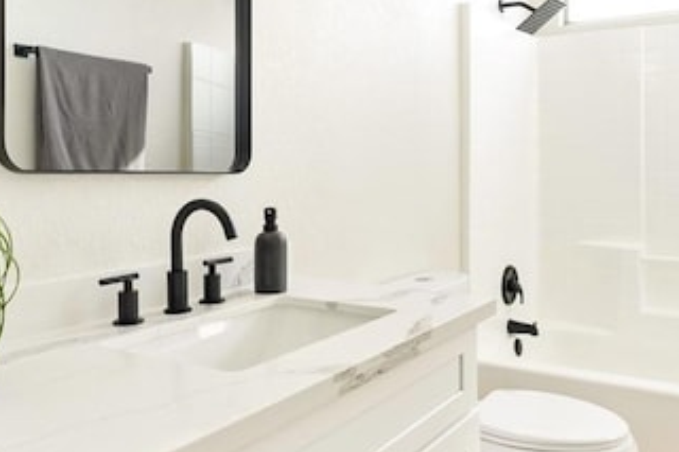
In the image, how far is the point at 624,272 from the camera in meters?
3.06

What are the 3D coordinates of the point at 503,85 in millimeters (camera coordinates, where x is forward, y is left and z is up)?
(2903, -728, 618)

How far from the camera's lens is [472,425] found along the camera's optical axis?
1.43m

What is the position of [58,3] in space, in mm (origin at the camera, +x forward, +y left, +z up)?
(1270, 503, 406)

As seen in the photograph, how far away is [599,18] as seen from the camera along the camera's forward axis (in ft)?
10.5

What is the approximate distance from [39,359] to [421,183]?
1515mm

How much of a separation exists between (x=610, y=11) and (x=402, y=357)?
2717mm

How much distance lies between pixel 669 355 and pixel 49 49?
9.16 feet

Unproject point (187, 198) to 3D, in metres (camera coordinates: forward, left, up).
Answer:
(1.56, 0.33, 0.07)

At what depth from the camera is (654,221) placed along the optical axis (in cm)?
297

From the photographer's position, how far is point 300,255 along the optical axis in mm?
1863

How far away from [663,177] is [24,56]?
2.64 meters

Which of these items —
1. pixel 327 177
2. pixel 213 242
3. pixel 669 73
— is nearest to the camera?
pixel 213 242

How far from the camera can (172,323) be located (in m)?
1.34

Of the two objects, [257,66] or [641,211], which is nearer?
[257,66]

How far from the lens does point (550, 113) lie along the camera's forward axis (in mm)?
3216

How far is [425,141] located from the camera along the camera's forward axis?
2.40 meters

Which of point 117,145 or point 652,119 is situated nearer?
point 117,145

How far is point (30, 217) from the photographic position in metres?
1.27

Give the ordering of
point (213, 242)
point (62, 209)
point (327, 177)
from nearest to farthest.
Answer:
1. point (62, 209)
2. point (213, 242)
3. point (327, 177)

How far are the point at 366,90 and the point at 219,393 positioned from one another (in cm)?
135

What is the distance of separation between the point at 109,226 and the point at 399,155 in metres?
1.10

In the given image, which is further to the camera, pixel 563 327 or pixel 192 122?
pixel 563 327
